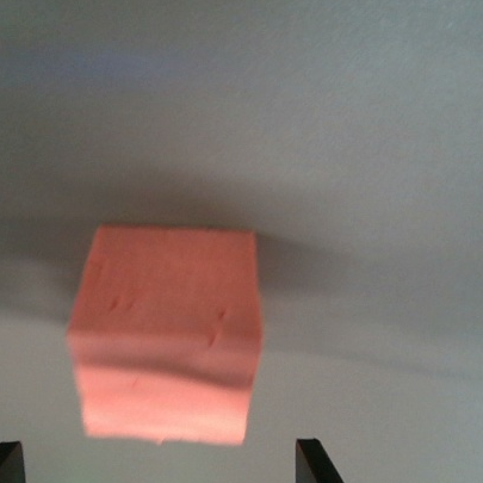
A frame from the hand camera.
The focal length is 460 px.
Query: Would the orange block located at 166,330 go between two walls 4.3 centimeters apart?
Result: No.
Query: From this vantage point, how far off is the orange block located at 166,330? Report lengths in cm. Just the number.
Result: 14.8
